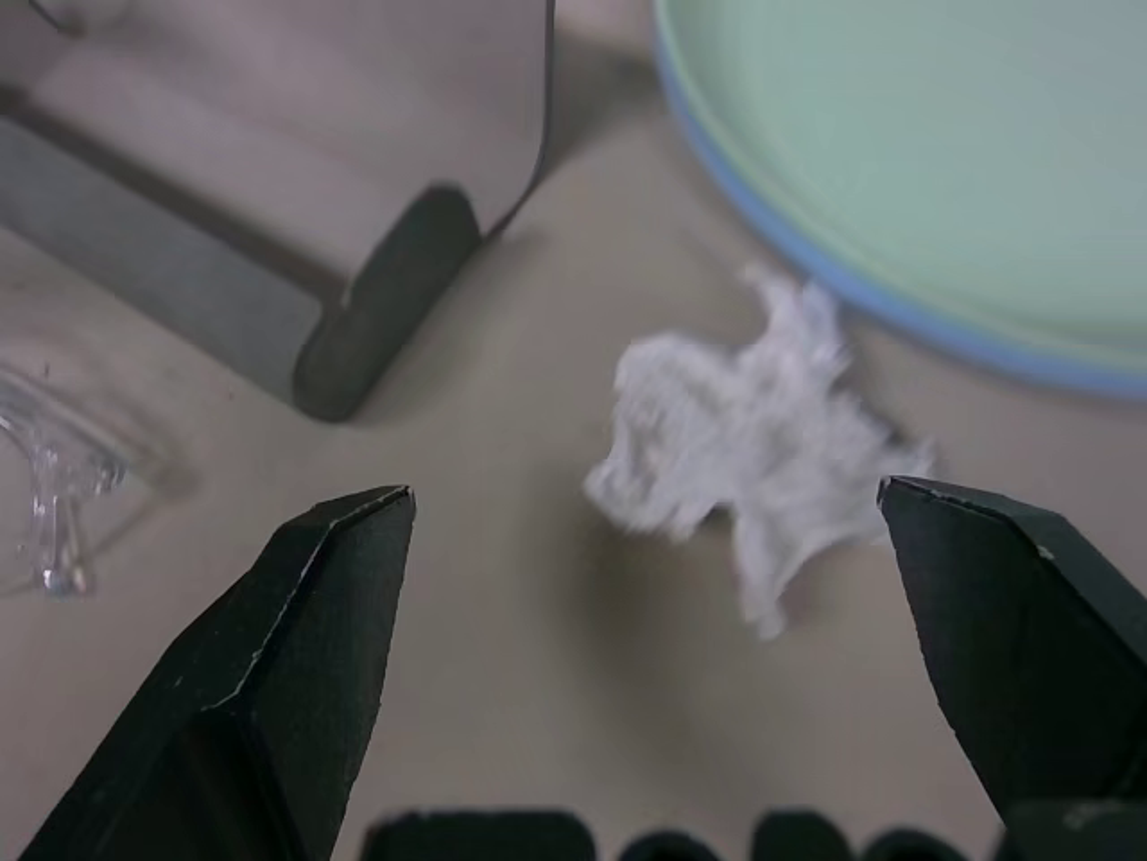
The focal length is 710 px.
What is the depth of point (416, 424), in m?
0.140
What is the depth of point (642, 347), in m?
0.135
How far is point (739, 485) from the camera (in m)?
0.124
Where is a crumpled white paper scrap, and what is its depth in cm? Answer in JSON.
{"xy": [746, 440], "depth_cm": 12.6}
